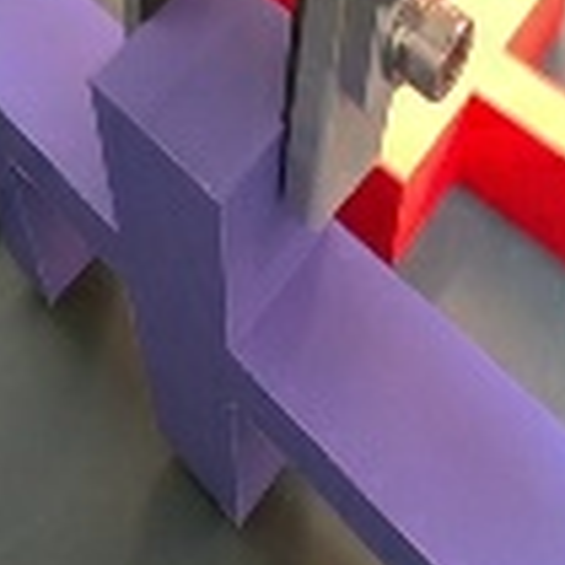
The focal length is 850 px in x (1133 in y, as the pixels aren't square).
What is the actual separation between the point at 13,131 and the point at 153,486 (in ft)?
0.257

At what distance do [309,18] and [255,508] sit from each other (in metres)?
0.121

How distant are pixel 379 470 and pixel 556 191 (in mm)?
109

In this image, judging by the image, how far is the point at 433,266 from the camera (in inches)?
10.02

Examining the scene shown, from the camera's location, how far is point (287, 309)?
0.176m

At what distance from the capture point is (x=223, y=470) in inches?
8.27

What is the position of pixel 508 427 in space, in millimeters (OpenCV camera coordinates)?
(43, 21, 167)

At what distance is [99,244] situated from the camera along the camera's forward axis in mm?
197

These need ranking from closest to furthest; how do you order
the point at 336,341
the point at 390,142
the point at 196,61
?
the point at 196,61 → the point at 336,341 → the point at 390,142

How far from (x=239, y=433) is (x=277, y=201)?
56 millimetres

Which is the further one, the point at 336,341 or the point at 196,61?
the point at 336,341

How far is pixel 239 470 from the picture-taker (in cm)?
20.6

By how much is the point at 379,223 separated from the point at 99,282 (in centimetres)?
8.3

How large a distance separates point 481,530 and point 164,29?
0.090 meters

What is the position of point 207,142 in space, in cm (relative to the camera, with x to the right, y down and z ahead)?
(-1.3, -1.8, 14.4)

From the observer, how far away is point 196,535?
0.711 feet

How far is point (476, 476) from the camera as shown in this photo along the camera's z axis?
0.163 m

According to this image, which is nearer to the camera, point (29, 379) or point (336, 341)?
point (336, 341)

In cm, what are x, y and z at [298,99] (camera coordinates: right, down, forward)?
(0.2, -2.2, 13.4)

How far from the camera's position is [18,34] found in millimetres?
207

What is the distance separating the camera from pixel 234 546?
0.708 ft

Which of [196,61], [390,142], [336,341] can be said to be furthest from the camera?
[390,142]
